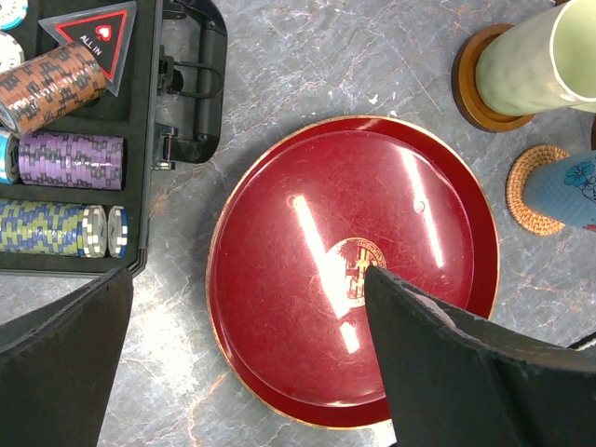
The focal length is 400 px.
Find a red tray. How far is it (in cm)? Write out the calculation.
Position in the image: (358, 196)
Edges: (238, 375), (455, 154)
Span in the image = √((455 - 238)² + (375 - 154)²) = 310 px
Real span ≈ 29.9 cm
Depth = focal length · real span / span in the image = 400 · 29.9 / 310 = 38.6 cm
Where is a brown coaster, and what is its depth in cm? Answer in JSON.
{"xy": [542, 154], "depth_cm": 43.8}
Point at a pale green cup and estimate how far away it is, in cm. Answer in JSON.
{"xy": [553, 65], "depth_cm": 32.4}
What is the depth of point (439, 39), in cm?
40.8
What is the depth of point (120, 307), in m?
0.135
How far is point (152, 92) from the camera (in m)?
0.304
